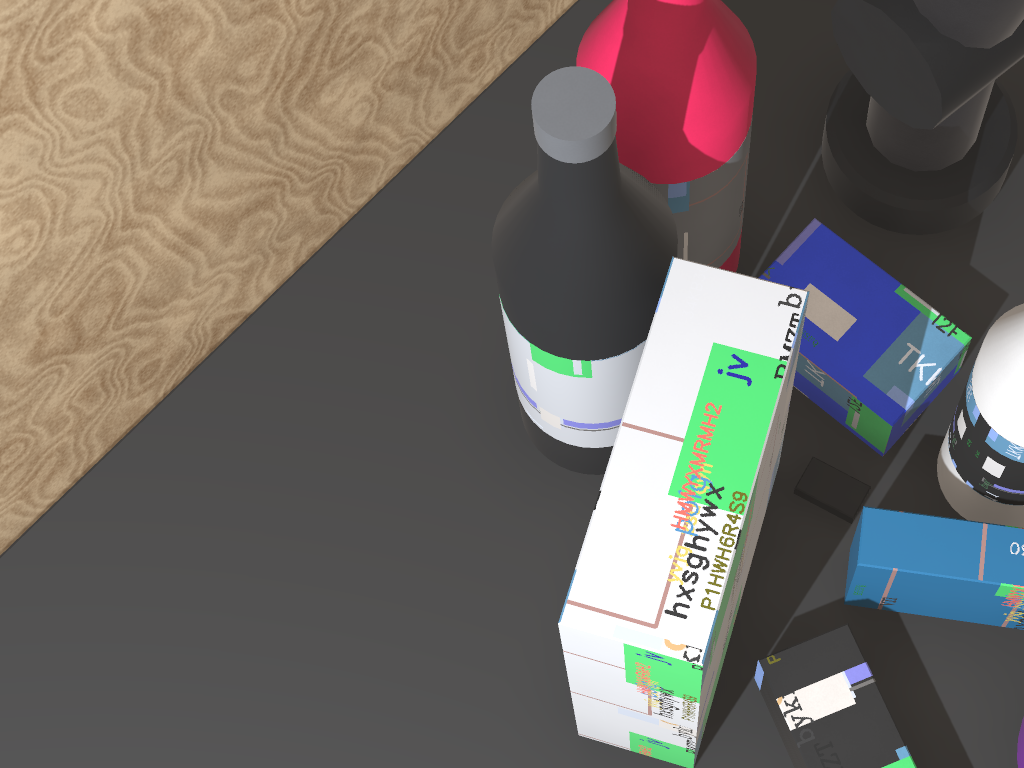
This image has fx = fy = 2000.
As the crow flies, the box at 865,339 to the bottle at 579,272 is 0.216 m.
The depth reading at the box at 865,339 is 0.943 m.
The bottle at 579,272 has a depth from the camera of 0.781 m.
